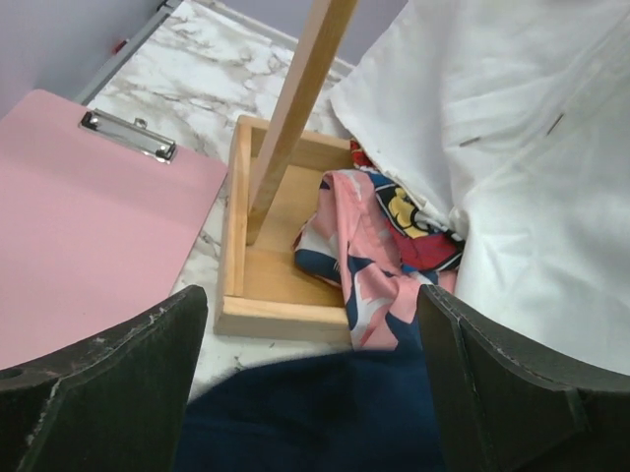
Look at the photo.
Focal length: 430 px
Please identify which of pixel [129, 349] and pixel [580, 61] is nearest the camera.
pixel [129, 349]
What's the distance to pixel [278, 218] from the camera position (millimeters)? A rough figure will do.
roughly 479mm
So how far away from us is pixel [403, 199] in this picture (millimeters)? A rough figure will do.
roughly 410mm
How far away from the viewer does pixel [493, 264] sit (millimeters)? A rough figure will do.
roughly 376mm
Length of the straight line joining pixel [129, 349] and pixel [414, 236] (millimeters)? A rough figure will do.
roughly 330mm
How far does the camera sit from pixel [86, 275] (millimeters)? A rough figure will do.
roughly 376mm
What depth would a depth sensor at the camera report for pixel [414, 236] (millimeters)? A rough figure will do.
roughly 393mm
